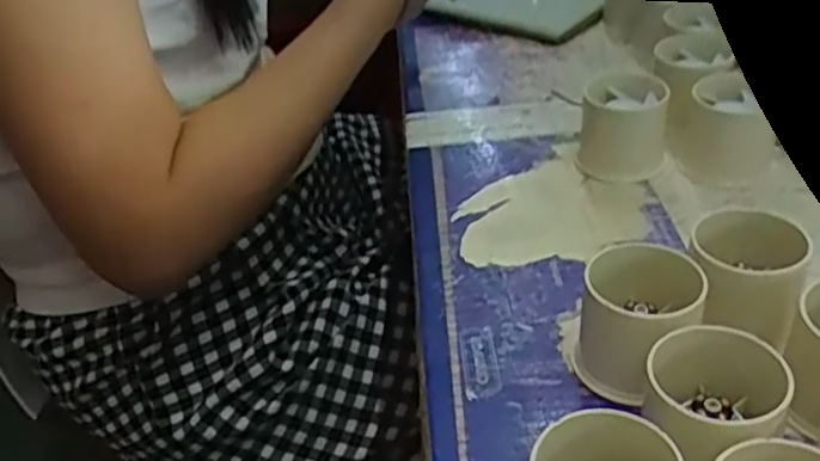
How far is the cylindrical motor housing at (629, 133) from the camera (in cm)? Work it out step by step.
Endpoints: (622, 72), (622, 182)
Real size: about 6.9 cm
Size in the image = 182 - 72 = 110 px
Focal length: about 790 px
Distance from the camera = focal length * real size / size in the image = 790 * 6.9 / 110 = 49.6 cm
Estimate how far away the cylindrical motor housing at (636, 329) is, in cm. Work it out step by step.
Endpoints: (639, 242), (639, 406)
Real size: about 7.3 cm
Size in the image = 406 - 242 = 164 px
Distance from the camera = focal length * real size / size in the image = 790 * 7.3 / 164 = 35.2 cm
